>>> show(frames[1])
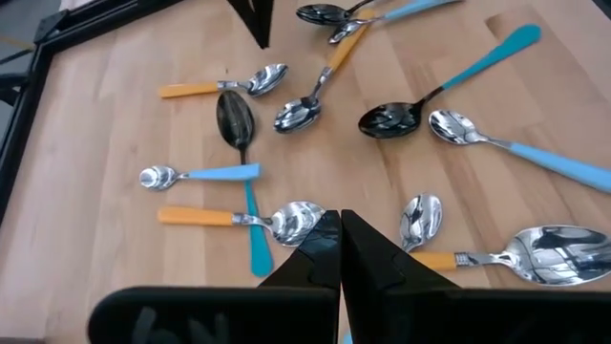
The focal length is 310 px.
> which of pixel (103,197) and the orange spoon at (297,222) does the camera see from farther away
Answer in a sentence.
Of pixel (103,197) and the orange spoon at (297,222), the more remote from the camera is pixel (103,197).
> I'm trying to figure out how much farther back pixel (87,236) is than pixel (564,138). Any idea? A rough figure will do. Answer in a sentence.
The depth gap between pixel (564,138) and the farther pixel (87,236) is 10 cm.
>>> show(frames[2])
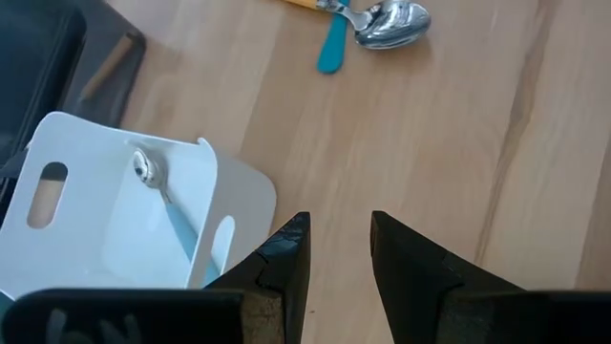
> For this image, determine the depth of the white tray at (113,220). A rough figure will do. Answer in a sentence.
The white tray at (113,220) sits 30 cm from the camera.
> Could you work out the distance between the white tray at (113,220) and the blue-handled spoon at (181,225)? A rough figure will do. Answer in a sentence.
The segment joining the white tray at (113,220) and the blue-handled spoon at (181,225) has a length of 9 cm.
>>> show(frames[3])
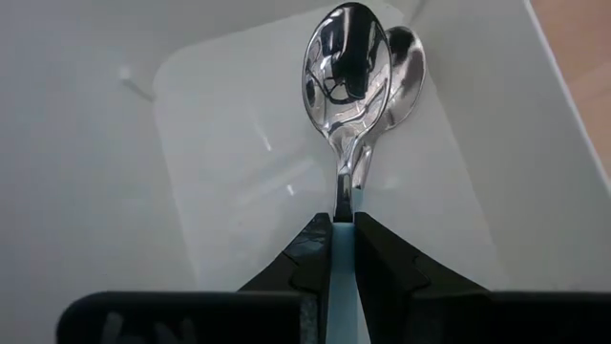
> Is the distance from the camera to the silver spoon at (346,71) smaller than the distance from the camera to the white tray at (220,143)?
yes
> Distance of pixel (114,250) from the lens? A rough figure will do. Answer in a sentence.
The depth of pixel (114,250) is 13 cm.
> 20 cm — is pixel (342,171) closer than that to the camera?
yes
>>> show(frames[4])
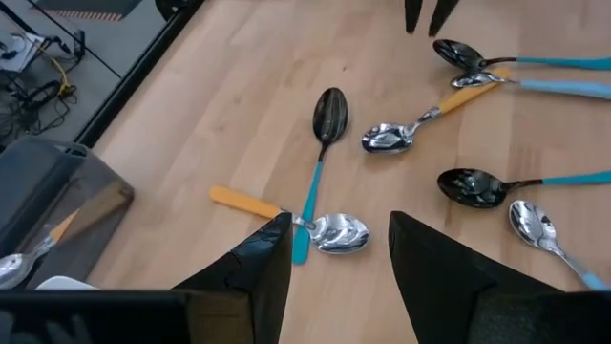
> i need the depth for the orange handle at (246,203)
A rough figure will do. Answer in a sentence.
The depth of the orange handle at (246,203) is 33 cm.
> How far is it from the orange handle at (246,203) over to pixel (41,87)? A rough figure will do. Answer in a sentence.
The segment joining the orange handle at (246,203) and pixel (41,87) has a length of 276 cm.
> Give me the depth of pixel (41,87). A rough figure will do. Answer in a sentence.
From where the picture was taken, pixel (41,87) is about 224 cm away.
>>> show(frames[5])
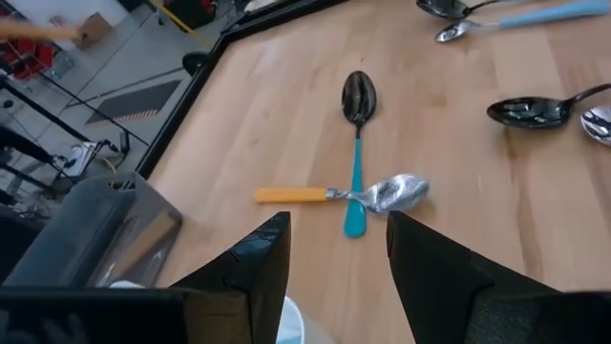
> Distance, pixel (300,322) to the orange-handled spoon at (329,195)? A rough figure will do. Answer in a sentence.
Between pixel (300,322) and the orange-handled spoon at (329,195), the distance is 15 cm.
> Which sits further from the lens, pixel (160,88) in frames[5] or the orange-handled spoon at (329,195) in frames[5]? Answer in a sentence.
Comparing pixel (160,88) in frames[5] and the orange-handled spoon at (329,195) in frames[5], the more distant object is pixel (160,88) in frames[5].
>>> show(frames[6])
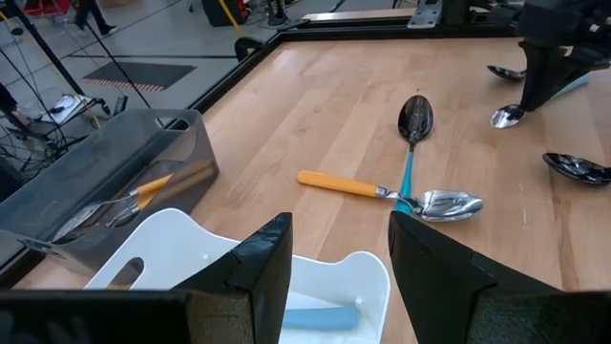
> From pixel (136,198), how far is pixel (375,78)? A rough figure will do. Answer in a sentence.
Pixel (136,198) and pixel (375,78) are 40 cm apart.
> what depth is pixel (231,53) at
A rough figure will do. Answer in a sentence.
From where the picture was taken, pixel (231,53) is about 317 cm away.
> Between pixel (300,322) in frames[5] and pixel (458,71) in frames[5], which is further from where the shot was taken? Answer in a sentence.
When pixel (458,71) in frames[5] and pixel (300,322) in frames[5] are compared by camera distance, the farther is pixel (458,71) in frames[5].
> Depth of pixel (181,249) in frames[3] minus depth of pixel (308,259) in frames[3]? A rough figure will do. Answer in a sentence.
Along the optical axis, pixel (181,249) in frames[3] is offset behind pixel (308,259) in frames[3] by 6 cm.
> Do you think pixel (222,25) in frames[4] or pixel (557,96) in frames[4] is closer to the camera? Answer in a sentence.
Of pixel (222,25) in frames[4] and pixel (557,96) in frames[4], the shallower in depth is pixel (557,96) in frames[4].
